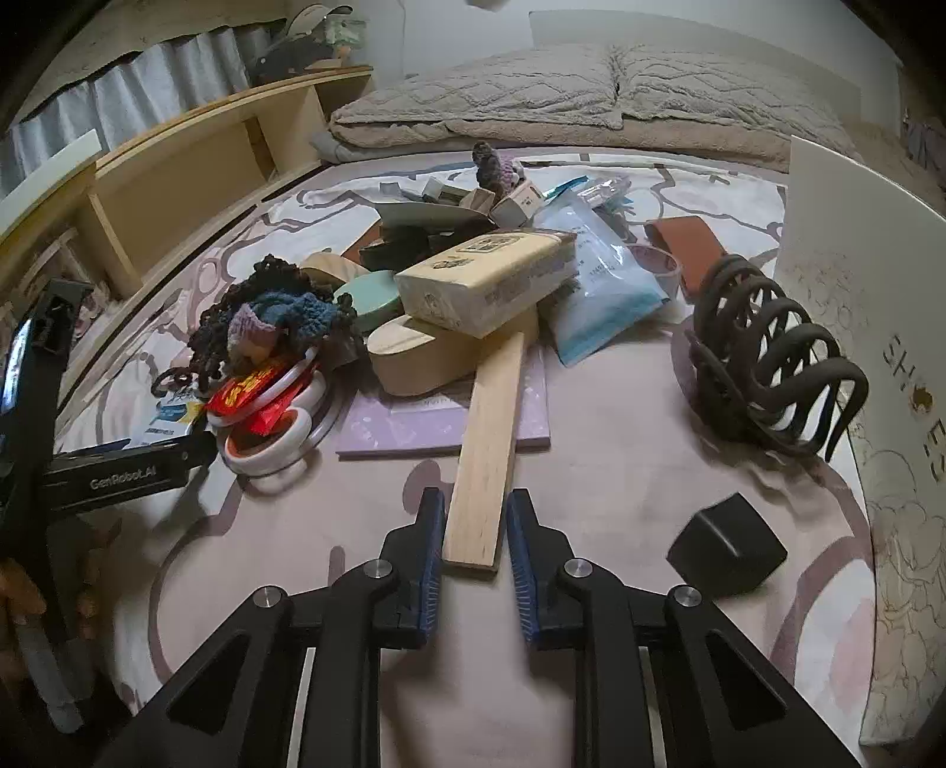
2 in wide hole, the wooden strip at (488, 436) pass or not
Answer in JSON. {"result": true}
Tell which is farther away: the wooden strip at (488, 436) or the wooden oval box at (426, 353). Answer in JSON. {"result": "wooden oval box"}
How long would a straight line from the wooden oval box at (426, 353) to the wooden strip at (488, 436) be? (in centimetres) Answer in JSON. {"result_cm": 4.8}
